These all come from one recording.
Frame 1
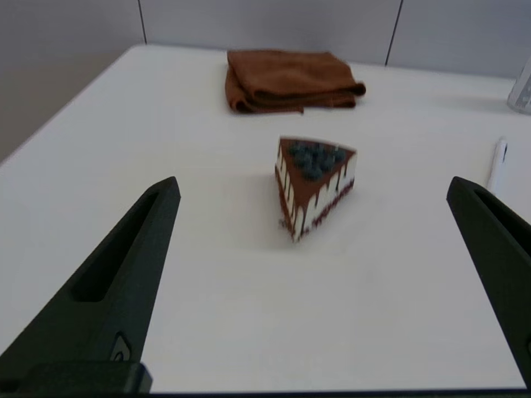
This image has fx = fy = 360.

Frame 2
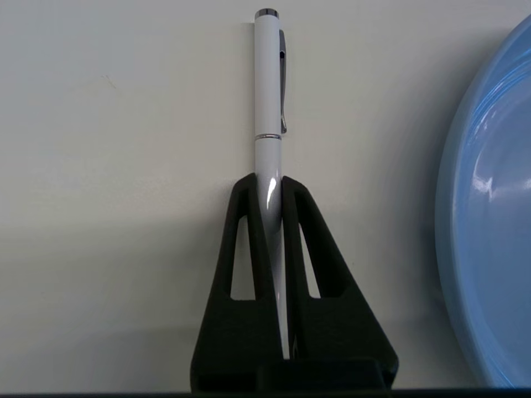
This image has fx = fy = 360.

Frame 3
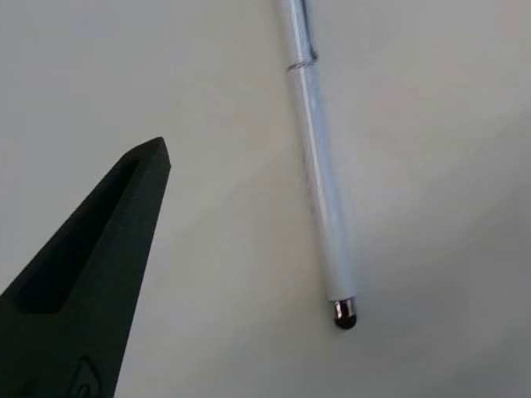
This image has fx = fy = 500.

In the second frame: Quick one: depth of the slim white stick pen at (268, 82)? Roughly 4.9 inches
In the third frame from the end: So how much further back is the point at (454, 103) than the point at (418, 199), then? Roughly 6.4 inches
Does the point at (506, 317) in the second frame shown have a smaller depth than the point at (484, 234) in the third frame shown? Yep
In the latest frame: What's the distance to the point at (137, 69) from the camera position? Roughly 7.8 inches
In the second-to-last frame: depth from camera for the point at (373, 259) Roughly 5.5 inches
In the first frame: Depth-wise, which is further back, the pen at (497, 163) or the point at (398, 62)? The point at (398, 62)
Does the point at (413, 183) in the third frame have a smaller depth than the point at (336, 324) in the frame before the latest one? Nope
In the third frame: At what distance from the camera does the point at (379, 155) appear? Roughly 7.0 inches
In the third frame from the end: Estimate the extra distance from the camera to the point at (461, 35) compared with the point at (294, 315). Roughly 12.4 inches
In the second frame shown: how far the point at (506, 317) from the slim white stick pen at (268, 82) Roughly 5.1 inches
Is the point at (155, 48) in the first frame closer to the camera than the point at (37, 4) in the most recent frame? Nope
